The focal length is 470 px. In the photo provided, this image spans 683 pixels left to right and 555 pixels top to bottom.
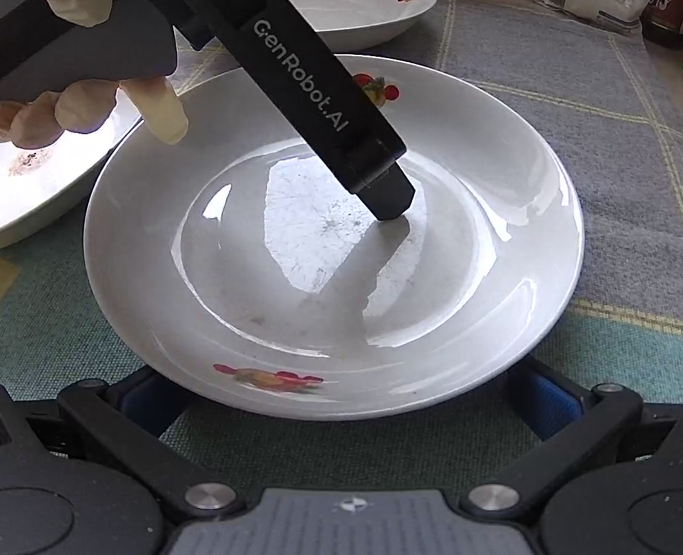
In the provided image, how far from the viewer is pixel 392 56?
0.280m

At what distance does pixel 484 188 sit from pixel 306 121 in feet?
0.324

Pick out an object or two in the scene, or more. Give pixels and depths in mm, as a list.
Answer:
- grey-and-teal cloth (628, 139): 236 mm

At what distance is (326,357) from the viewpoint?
145 mm

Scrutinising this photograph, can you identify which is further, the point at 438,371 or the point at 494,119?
the point at 494,119

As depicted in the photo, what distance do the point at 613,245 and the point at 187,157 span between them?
18.7 cm

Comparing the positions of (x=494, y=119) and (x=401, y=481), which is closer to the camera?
(x=401, y=481)

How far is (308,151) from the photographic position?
207mm

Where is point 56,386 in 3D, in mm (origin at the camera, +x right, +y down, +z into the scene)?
(-97, 39, 140)

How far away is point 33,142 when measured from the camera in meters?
0.131

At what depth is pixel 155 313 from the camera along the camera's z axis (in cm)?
14.0

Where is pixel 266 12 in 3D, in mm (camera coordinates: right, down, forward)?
(-18, -62, 100)

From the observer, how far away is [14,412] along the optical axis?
70 millimetres

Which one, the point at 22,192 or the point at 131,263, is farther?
the point at 22,192

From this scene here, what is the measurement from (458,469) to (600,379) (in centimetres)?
6.1

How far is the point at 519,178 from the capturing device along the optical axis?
176 mm

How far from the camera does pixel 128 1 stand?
0.399 feet

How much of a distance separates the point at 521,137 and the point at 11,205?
234mm
